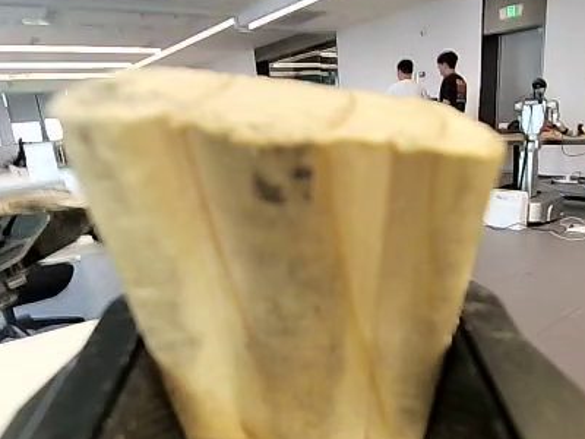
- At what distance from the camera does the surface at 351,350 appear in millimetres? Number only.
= 60
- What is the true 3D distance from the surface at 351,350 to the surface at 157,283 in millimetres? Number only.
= 28
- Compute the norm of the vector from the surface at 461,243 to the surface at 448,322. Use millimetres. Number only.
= 12
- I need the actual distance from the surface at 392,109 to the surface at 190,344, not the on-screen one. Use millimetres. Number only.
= 44
